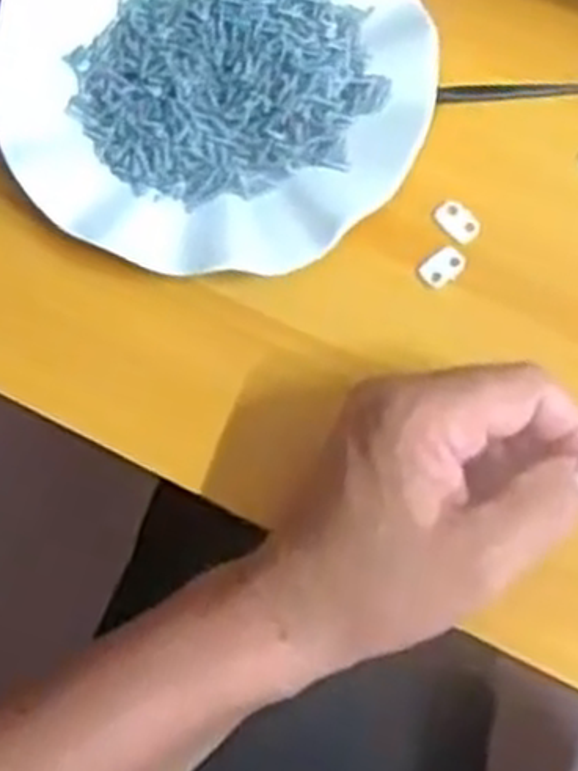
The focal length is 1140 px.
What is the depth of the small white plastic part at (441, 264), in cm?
47.3
